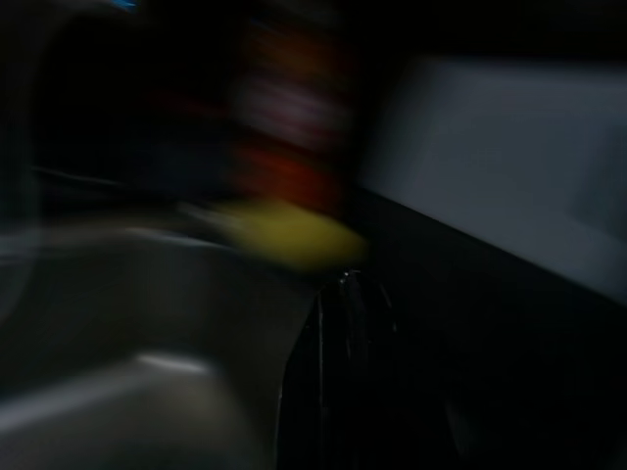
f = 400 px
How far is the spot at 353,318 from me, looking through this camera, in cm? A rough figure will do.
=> 9
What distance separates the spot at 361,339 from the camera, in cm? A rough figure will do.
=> 8
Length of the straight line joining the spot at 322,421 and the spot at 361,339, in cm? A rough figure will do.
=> 2
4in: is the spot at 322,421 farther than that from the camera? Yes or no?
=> no
